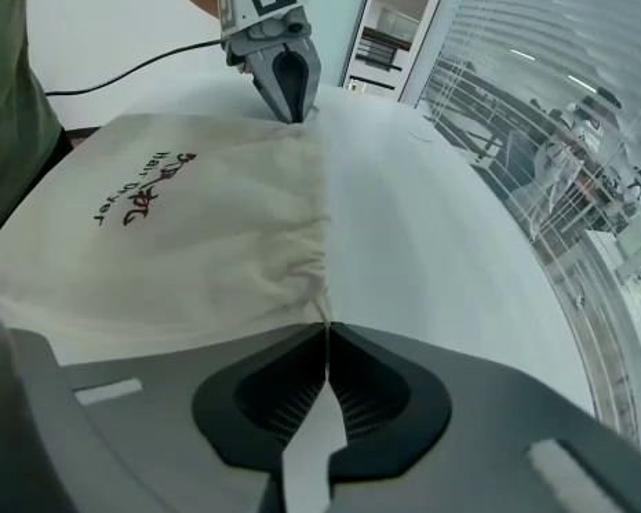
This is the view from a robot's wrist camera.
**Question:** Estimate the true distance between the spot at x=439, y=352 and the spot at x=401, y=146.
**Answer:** Roughly 0.307 m.

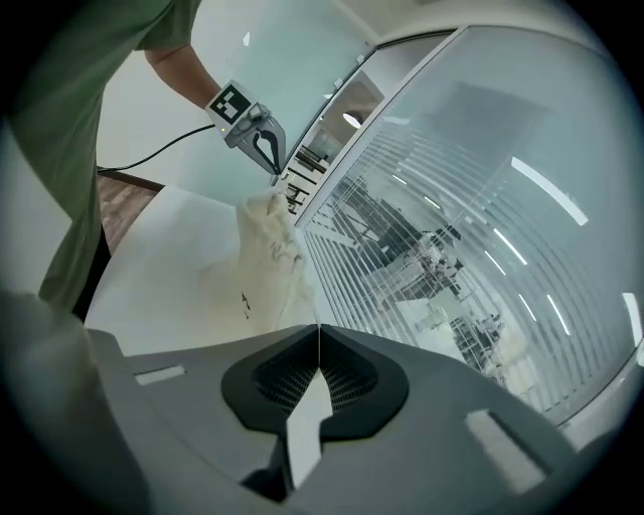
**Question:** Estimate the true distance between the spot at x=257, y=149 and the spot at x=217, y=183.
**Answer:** Roughly 1.380 m.

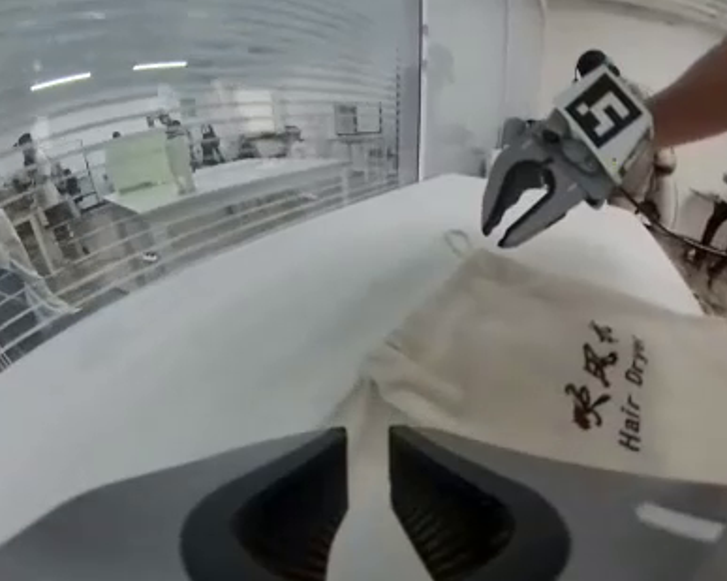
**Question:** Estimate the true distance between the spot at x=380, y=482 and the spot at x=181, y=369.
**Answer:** Roughly 0.163 m.

